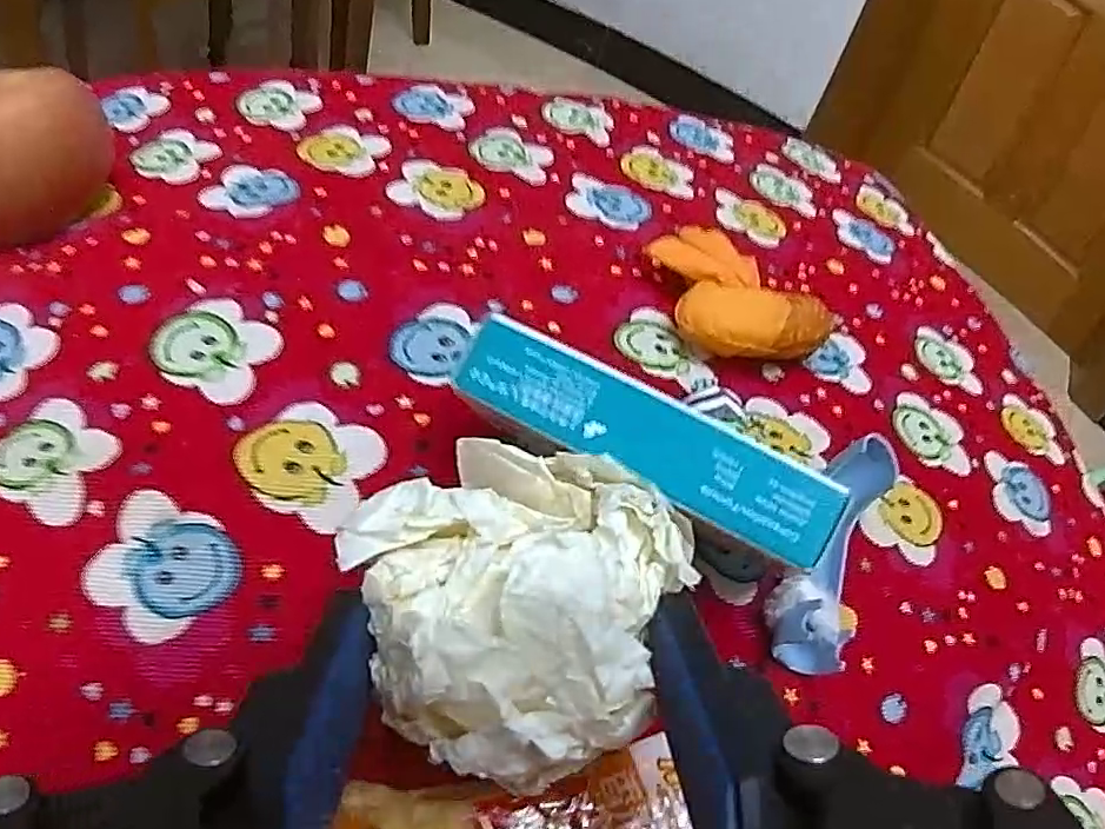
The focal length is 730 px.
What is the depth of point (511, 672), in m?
0.099
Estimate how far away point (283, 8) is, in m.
1.702
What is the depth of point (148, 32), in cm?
88.7
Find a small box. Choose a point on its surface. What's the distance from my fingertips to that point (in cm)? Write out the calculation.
Where the fingertips would meet: at (518, 612), depth ≈ 13.1 cm
Small box: at (525, 380), depth ≈ 15.6 cm
Forward = object depth - fingertip depth = 15.6 - 13.1 = 2.5 cm
Right of the fingertips ≈ 0.1 cm
Down from the fingertips ≈ -4.4 cm
Total distance = sqrt(forward^2 + right^2 + down^2) = sqrt(2.5^2 + 0.1^2 + (-4.4)^2) = 5.1 cm
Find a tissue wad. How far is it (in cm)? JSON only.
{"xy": [512, 592], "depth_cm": 10.2}
